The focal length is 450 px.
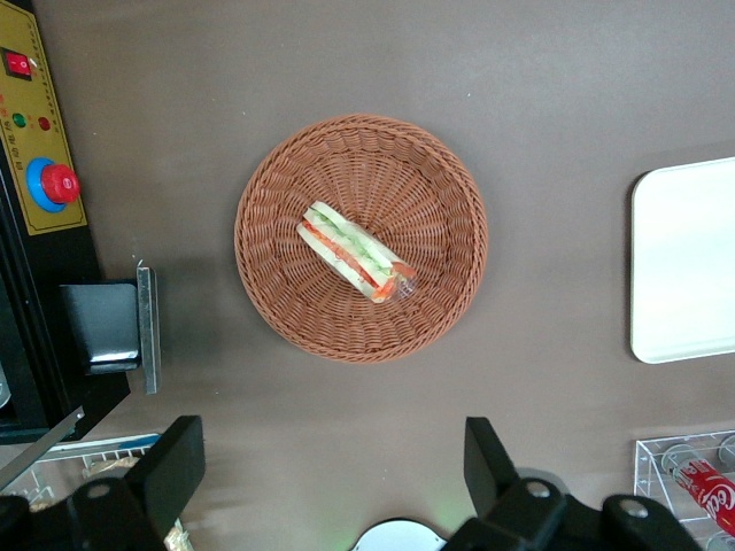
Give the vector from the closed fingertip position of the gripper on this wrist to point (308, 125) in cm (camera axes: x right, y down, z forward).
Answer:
(-5.5, -22.1, 31.7)

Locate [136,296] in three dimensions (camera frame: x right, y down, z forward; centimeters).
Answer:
(-27.8, 1.8, 52.5)

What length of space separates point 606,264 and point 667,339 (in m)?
0.143

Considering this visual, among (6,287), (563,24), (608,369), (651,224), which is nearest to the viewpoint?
(6,287)

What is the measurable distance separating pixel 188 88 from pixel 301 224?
0.207 metres

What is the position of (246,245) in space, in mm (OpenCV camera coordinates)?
(-144, -42, 517)

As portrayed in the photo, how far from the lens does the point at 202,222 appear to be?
56.5cm

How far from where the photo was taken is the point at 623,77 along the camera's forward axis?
1.703 ft

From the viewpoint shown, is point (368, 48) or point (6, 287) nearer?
point (6, 287)

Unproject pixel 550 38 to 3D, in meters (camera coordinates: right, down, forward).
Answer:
(0.207, -0.279, 0.508)

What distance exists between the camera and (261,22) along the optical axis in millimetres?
502

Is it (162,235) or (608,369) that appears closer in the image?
(162,235)

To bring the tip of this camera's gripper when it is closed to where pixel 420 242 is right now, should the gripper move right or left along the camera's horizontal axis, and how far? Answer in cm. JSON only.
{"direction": "right", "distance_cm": 7.5}

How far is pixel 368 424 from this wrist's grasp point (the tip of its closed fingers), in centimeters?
51.0

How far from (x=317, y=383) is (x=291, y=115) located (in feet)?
1.176

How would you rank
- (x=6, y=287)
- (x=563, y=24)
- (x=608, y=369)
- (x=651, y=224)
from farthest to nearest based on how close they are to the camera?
(x=608, y=369) → (x=651, y=224) → (x=563, y=24) → (x=6, y=287)

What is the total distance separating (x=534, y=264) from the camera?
58.2cm

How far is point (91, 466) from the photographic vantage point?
2.137 ft

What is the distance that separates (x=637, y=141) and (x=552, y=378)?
327 millimetres

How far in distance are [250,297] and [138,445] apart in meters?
0.304

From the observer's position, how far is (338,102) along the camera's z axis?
0.526 metres

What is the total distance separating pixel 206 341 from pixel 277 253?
0.168 m

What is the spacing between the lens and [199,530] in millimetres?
703

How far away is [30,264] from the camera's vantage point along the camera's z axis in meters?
0.447

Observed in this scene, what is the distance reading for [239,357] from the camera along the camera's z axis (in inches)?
24.35

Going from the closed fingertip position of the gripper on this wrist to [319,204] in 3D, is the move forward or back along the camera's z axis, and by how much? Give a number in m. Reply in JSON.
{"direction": "forward", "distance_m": 0.358}

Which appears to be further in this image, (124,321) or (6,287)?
(124,321)
